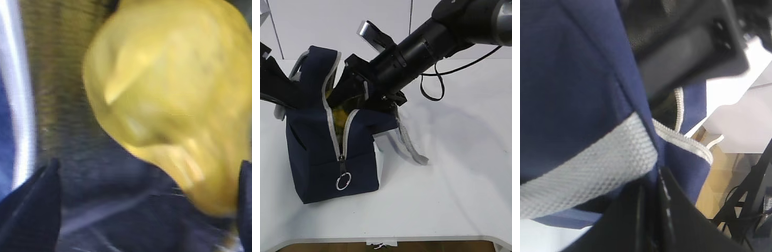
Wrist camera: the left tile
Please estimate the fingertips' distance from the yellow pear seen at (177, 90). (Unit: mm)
36 mm.

